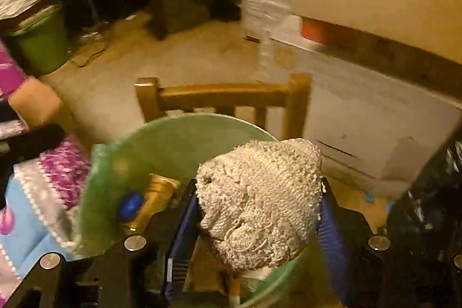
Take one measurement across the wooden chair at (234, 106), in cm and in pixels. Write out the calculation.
True size ≈ 24.9 cm
Edge pixels: (140, 109), (308, 105)
Apparent size = sqrt((308 - 140)^2 + (109 - 105)^2) = 168 px
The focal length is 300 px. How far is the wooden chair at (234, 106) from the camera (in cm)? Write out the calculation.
Distance = focal length * true size / apparent size = 300 * 24.9 / 168 = 44.5 cm
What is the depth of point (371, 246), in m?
0.074
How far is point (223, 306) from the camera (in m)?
0.301
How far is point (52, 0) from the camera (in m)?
1.092
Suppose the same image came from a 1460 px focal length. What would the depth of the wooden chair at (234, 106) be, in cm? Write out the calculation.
Distance = focal length * true size / apparent size = 1460 * 24.9 / 168 = 216.4 cm
